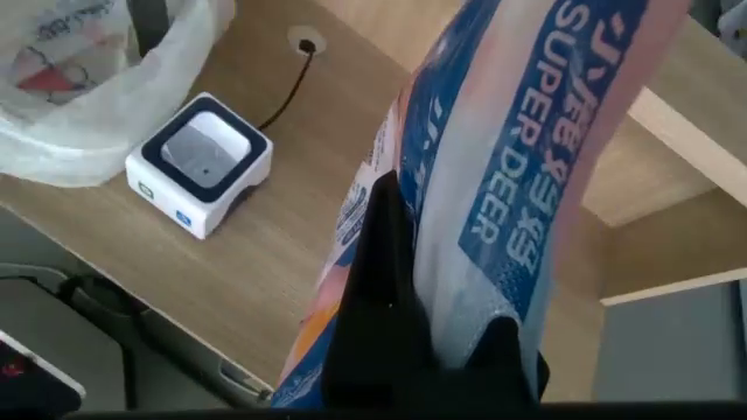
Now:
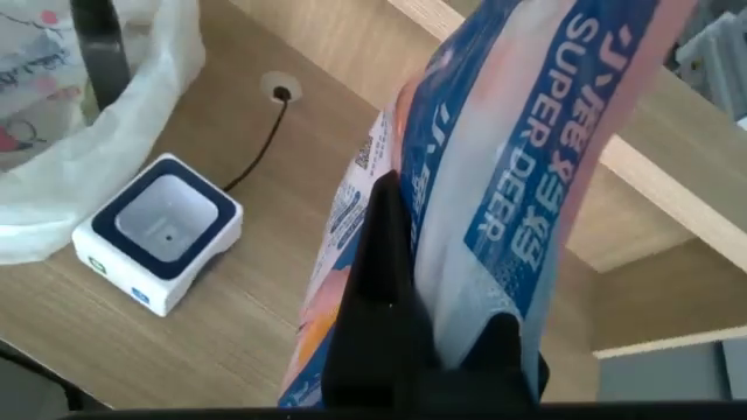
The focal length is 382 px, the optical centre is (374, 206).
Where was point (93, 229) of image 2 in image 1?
[143, 156]
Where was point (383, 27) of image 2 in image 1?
out of view
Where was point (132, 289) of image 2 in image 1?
[176, 213]
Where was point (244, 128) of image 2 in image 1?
[272, 78]
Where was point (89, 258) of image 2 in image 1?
[139, 184]
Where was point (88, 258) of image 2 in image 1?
[138, 184]
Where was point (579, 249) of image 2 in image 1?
[593, 204]
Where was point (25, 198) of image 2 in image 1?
[87, 124]
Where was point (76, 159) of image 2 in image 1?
[127, 93]
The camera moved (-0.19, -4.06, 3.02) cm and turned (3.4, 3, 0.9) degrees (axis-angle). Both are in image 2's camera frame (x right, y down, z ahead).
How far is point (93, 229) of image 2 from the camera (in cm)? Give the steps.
Match in image 1: (143, 156)
Lens distortion: small
Without the rotation = (143, 156) rotated by (-3.4, -3, -0.9) degrees = (116, 181)
Disparity in y = 181 - 229 = -48 px
Pixels from centre = 181 - 206 = -25 px
Depth = (focal length * move down - pixels from centre * move ahead) / disparity = (382 * (-4.06) - (-25) * 3.02) / (-48) = (-1550.92 - (-75.5)) / (-48) = -1475.42 / (-48) = 30.7 cm
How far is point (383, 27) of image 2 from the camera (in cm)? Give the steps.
Match in image 1: out of view, so can't triangulate
Depth ~ 48.8 cm
